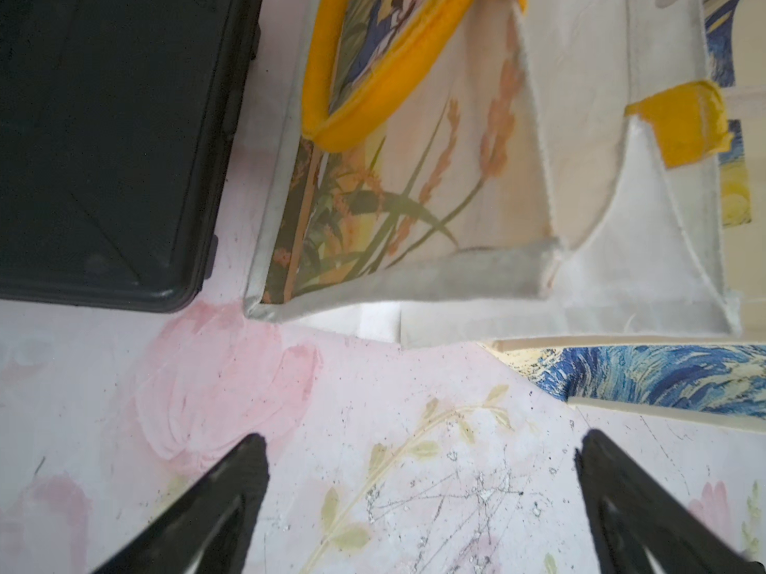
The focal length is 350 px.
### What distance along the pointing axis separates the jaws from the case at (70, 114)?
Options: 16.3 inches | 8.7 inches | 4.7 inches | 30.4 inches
4.7 inches

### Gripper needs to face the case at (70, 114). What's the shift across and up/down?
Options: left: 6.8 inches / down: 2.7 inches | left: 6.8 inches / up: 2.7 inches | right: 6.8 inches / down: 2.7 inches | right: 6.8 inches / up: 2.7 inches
left: 6.8 inches / up: 2.7 inches

